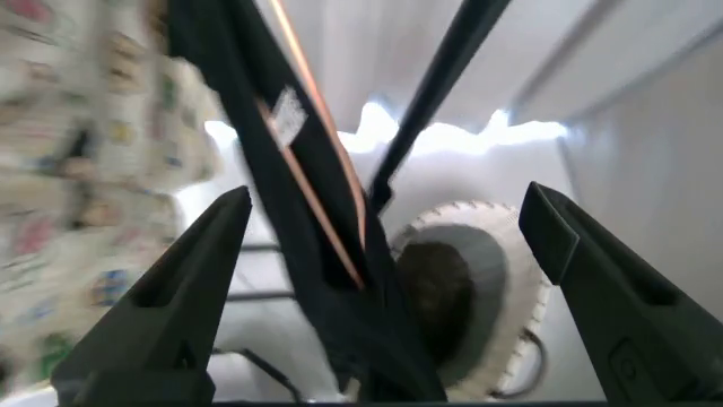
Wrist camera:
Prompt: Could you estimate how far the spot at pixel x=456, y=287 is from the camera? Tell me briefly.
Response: 101.8 centimetres or so.

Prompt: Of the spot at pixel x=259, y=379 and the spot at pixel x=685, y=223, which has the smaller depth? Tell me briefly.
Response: The spot at pixel x=259, y=379 is closer.

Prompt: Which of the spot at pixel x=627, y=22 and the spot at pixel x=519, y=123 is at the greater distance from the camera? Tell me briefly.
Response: The spot at pixel x=519, y=123 sits farther back.

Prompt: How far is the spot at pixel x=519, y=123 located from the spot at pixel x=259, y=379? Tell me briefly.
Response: They're about 114.9 centimetres apart.

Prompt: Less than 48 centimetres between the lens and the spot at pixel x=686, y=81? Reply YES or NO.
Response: NO

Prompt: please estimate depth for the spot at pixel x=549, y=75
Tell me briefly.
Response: Looks like 107.2 centimetres.

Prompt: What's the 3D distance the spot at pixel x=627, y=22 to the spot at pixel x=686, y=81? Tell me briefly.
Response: It comes to 24.7 centimetres.

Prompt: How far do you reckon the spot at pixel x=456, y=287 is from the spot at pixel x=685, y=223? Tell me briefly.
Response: Best guess: 61.6 centimetres.

